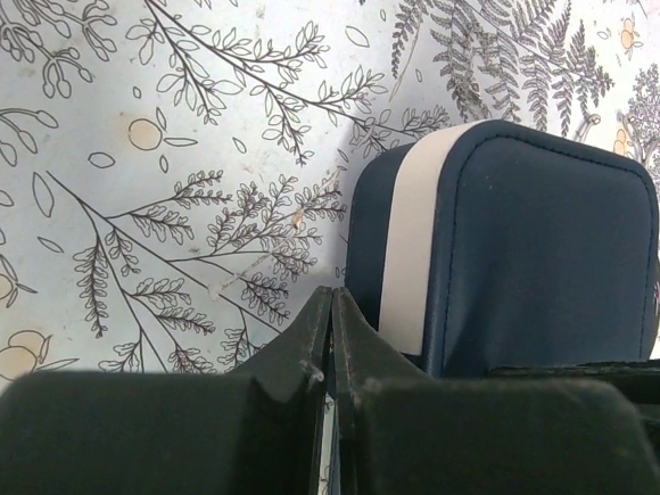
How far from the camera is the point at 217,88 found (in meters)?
0.136

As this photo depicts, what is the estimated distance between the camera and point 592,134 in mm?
224

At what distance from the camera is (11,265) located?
11.4 centimetres

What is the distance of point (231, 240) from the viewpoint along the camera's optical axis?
5.51 inches

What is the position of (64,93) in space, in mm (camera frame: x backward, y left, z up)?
(-117, 70, 41)

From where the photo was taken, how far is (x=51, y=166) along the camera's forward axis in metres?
0.117

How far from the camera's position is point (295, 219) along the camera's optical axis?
15.0 centimetres

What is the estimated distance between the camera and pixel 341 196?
0.157m

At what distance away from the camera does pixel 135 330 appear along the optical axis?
12.8 cm

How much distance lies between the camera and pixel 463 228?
0.114m

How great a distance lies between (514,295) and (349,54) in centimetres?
9.9

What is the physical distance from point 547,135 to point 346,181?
66 mm

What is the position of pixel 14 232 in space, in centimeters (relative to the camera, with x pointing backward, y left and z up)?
(-11.4, 8.1, 0.4)

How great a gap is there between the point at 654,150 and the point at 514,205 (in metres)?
0.196

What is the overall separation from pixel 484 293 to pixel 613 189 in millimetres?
67

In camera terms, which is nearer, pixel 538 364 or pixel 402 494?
pixel 402 494

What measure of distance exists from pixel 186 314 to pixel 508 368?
0.313ft

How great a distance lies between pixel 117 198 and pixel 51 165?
0.058ft

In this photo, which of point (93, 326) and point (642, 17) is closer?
point (93, 326)

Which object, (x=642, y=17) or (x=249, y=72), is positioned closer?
(x=249, y=72)

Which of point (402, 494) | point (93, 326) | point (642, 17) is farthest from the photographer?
point (642, 17)

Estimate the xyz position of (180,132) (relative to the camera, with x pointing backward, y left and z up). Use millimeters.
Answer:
(-131, 44, 34)

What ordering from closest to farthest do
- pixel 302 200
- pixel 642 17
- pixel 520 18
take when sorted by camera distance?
pixel 302 200 → pixel 520 18 → pixel 642 17
